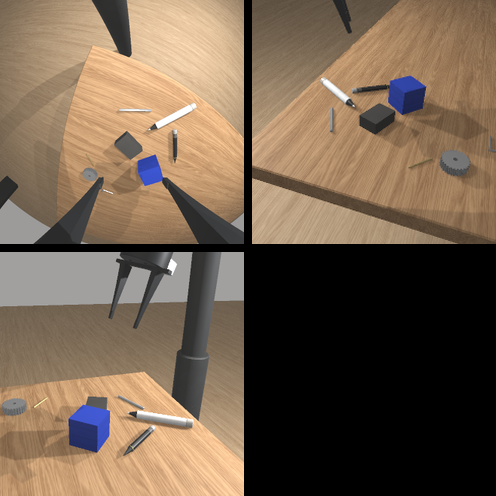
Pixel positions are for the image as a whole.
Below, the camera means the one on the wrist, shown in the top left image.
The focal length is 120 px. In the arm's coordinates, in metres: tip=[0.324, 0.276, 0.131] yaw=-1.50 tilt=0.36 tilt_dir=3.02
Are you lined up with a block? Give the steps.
Block: pixel (128, 145)
Going straight down, the gripper lands at: (134, 124)
Error right in the picture ≈ -0.010 m
Error up in the picture ≈ -0.040 m
Picture right, in the arm's axes = (cos(yaw), sin(yaw)) = (cos(-1.50), sin(-1.50)) = (0.071, -0.997)
Picture up, in the arm's axes = (-sin(yaw), cos(yaw)) = (0.997, 0.071)
Move = error right * picture right + error up * picture up = -0.010 * (0.071, -0.997) + (-0.040) * (0.997, 0.071) = (-0.041, 0.007) m
Target = tip + move = (0.324, 0.276) + (-0.041, 0.007) = (0.283, 0.283) m
Distance to move = sqrt((-0.041)^2 + 0.007^2) = 0.042 m
Lined up (within 0.02 m)? 0.042 >= 0.02, so no
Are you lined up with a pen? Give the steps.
Pen: pixel (174, 144)
Going straight down, the gripper lands at: (134, 124)
Error right in the picture ≈ 0.099 m
Error up in the picture ≈ -0.039 m
Picture right, in the arm's axes = (cos(yaw), sin(yaw)) = (cos(-1.50), sin(-1.50)) = (0.071, -0.997)
Picture up, in the arm's axes = (-sin(yaw), cos(yaw)) = (0.997, 0.071)
Move = error right * picture right + error up * picture up = 0.099 * (0.071, -0.997) + (-0.039) * (0.997, 0.071) = (-0.032, -0.101) m
Target = tip + move = (0.324, 0.276) + (-0.032, -0.101) = (0.292, 0.175) m
Distance to move = sqrt((-0.032)^2 + (-0.101)^2) = 0.106 m
Lined up (within 0.02 m)? 0.106 >= 0.02, so no
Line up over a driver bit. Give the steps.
Driver bit: pixel (135, 110)
Going straight down, the gripper lands at: (134, 124)
Error right in the picture ≈ 0.001 m
Error up in the picture ≈ 0.034 m
Picture right, in the arm's axes = (cos(yaw), sin(yaw)) = (cos(-1.50), sin(-1.50)) = (0.071, -0.997)
Picture up, in the arm's axes = (-sin(yaw), cos(yaw)) = (0.997, 0.071)
Move = error right * picture right + error up * picture up = 0.001 * (0.071, -0.997) + 0.034 * (0.997, 0.071) = (0.034, 0.001) m
Target = tip + move = (0.324, 0.276) + (0.034, 0.001) = (0.358, 0.277) m
Distance to move = sqrt(0.034^2 + 0.001^2) = 0.034 m
Lined up already (within 0.02 m)? 0.034 >= 0.02, so no
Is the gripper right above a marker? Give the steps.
Marker: pixel (173, 116)
Going straight down, the gripper lands at: (134, 124)
Error right in the picture ≈ 0.083 m
Error up in the picture ≈ 0.027 m
Picture right, in the arm's axes = (cos(yaw), sin(yaw)) = (cos(-1.50), sin(-1.50)) = (0.071, -0.997)
Picture up, in the arm's axes = (-sin(yaw), cos(yaw)) = (0.997, 0.071)
Move = error right * picture right + error up * picture up = 0.083 * (0.071, -0.997) + 0.027 * (0.997, 0.071) = (0.033, -0.081) m
Target = tip + move = (0.324, 0.276) + (0.033, -0.081) = (0.357, 0.195) m
Distance to move = sqrt(0.033^2 + (-0.081)^2) = 0.087 m
Lined up (within 0.02 m)? 0.087 >= 0.02, so no
